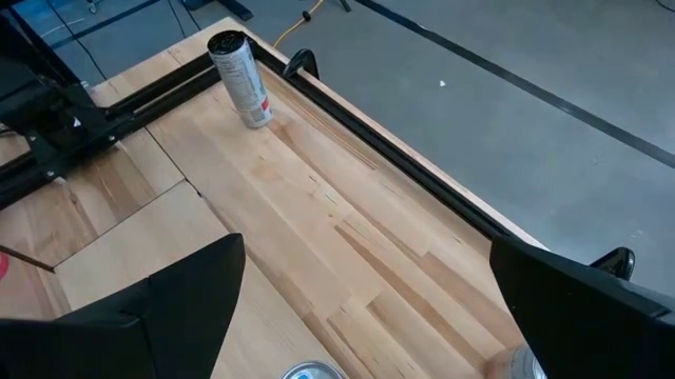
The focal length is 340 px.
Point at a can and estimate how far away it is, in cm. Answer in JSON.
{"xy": [228, 46], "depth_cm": 48.7}
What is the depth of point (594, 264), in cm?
44.1
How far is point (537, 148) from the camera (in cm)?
158.7
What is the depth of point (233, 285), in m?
0.095
